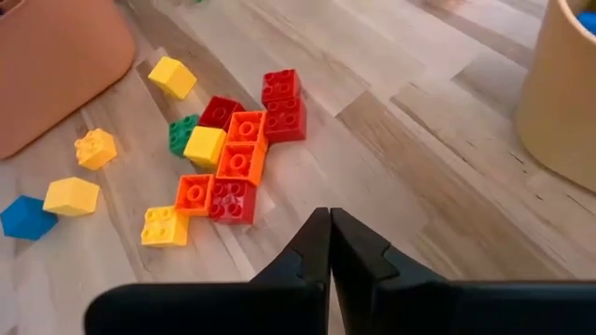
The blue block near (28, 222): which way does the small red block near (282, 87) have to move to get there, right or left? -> left
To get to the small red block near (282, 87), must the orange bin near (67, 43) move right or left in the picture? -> right
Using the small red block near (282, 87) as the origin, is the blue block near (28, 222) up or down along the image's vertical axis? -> down
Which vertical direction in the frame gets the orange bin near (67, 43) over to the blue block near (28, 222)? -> down
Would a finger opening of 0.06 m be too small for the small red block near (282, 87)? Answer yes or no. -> No.
